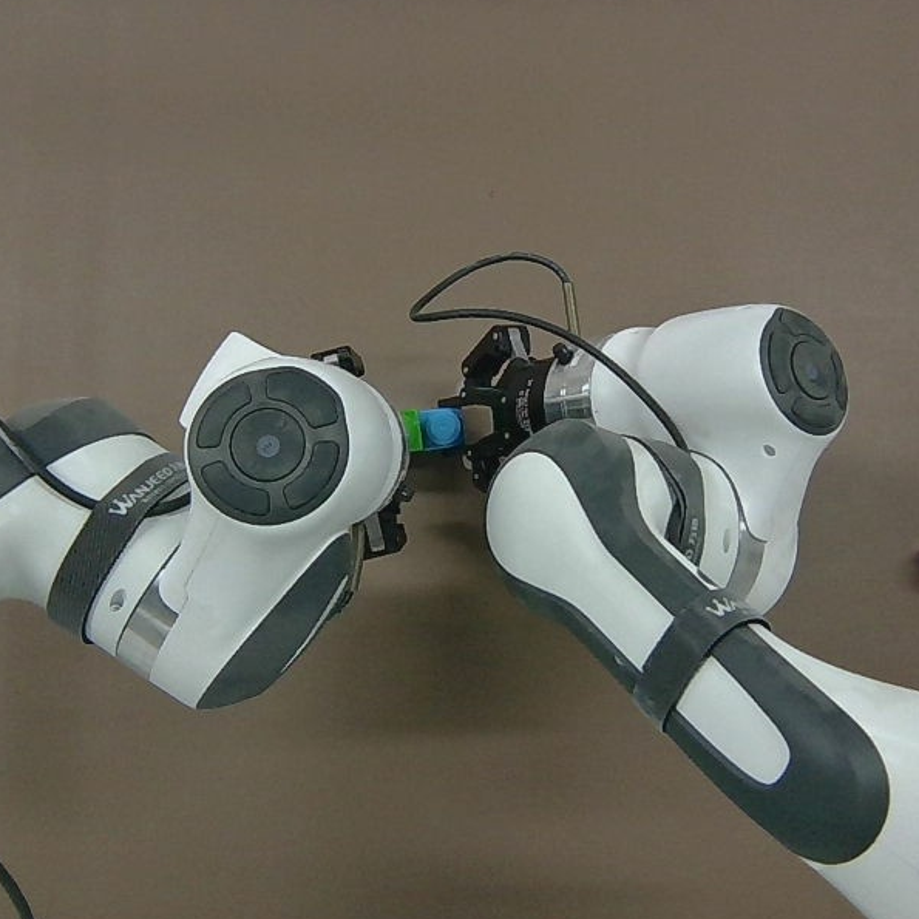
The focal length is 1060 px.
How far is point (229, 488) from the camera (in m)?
0.449
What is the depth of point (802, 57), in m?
0.889
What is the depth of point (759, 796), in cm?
42.1
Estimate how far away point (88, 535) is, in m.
0.481
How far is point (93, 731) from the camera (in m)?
0.832
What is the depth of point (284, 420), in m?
0.454
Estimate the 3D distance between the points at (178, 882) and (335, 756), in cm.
15.2
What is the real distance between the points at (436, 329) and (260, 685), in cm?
42.6
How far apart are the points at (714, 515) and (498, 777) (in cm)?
38.2
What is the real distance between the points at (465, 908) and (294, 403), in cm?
52.9
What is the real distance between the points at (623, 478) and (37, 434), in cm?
27.6
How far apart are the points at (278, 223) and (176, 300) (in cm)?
10.6
